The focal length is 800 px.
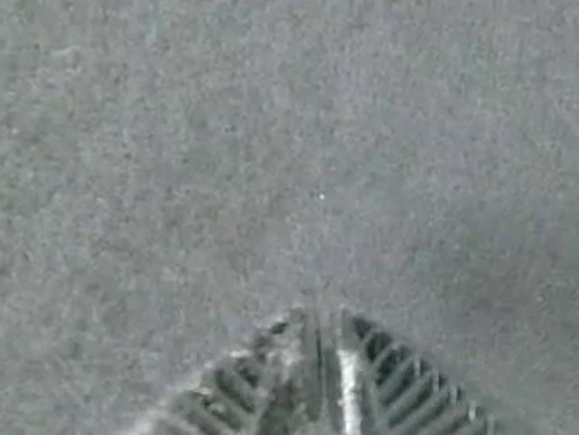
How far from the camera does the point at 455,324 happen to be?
0.171 metres

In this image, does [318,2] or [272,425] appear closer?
[272,425]

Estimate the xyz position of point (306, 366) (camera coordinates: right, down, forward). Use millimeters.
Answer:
(3, 22, 120)

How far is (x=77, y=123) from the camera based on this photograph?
0.168 metres

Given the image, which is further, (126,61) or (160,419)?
(126,61)

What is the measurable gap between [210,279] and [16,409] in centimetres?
4.6

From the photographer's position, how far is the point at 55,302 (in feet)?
0.558

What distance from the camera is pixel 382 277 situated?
0.170m

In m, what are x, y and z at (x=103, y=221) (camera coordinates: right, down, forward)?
(-0.037, 0.001, 0.169)

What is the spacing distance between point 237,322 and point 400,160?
4.8 centimetres

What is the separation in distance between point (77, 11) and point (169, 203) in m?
0.042

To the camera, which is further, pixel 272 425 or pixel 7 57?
pixel 7 57

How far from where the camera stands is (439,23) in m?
0.167

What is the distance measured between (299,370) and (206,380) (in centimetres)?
1.4

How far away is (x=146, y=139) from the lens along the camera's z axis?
16.8 centimetres

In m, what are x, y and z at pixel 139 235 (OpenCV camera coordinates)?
(-0.030, 0.004, 0.169)

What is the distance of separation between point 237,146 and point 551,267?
0.072 metres

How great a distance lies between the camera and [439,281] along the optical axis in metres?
0.171

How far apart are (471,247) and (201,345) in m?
0.061

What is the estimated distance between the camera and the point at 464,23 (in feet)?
0.549

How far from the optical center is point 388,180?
169mm
